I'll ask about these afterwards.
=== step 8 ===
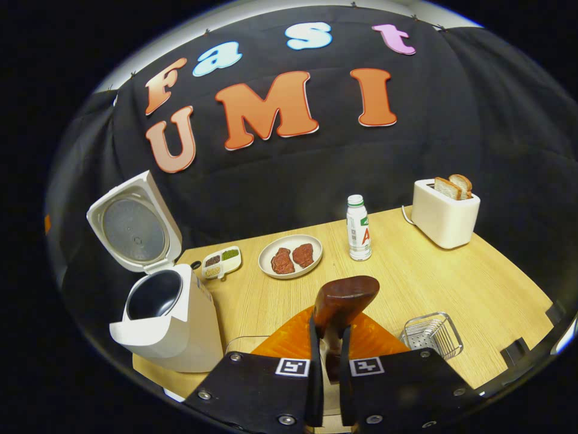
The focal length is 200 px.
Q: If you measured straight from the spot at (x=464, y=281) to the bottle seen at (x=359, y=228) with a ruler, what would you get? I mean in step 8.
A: It comes to 31 cm.
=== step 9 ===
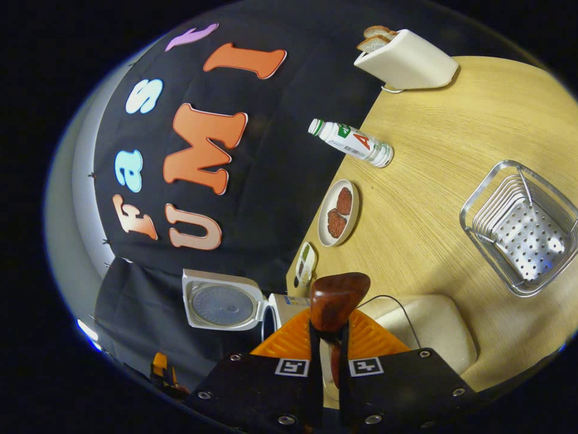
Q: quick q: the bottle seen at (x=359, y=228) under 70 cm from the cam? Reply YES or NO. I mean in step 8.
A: YES
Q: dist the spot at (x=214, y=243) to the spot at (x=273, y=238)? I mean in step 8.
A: Looks like 37 cm.
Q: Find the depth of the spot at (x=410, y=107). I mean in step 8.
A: Looks like 54 cm.
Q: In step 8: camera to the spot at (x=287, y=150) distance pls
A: It's about 69 cm away.
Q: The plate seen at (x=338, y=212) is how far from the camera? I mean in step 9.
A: Approximately 54 cm.
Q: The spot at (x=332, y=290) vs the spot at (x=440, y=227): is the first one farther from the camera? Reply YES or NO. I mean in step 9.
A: NO
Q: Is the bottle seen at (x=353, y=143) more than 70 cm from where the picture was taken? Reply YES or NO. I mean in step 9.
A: NO
